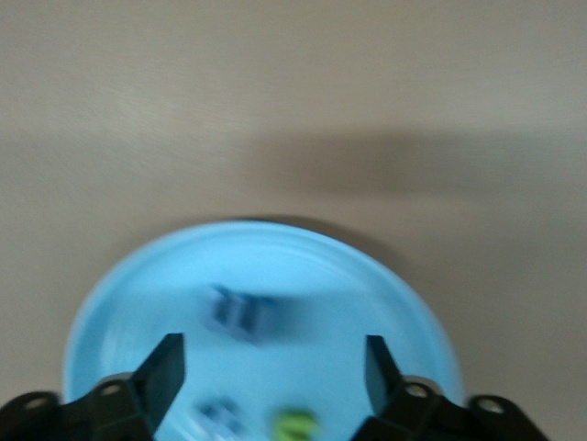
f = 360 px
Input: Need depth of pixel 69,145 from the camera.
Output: about 18.2 cm
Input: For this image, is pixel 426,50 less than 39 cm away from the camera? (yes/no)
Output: yes
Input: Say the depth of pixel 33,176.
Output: about 18.6 cm
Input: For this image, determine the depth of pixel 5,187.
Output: about 18.7 cm
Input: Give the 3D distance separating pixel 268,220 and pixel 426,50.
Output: about 11.3 cm
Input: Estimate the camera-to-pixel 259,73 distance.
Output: about 17.2 cm
